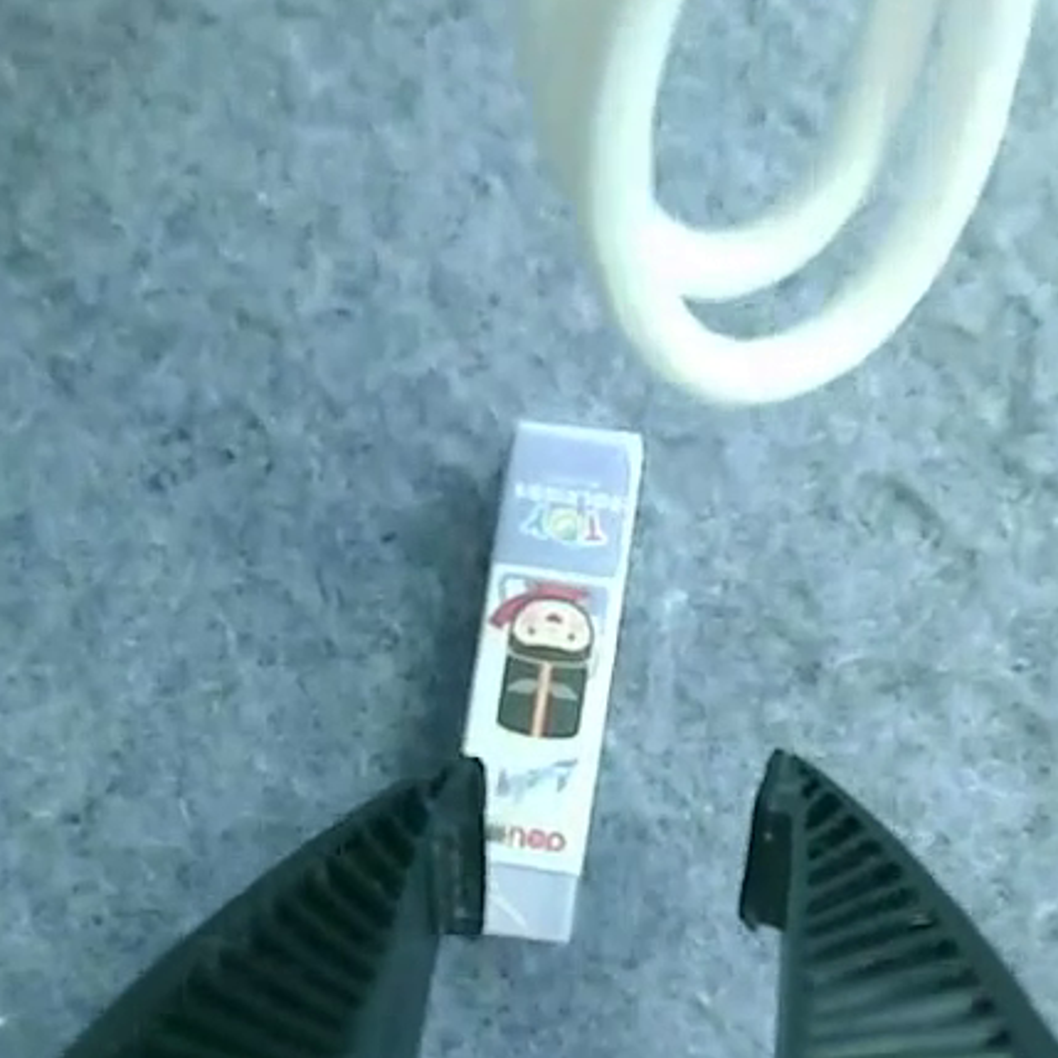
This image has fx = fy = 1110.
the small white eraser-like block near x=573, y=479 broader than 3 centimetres no
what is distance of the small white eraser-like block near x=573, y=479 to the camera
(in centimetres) 13.1
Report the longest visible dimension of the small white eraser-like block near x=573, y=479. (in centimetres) 5.9
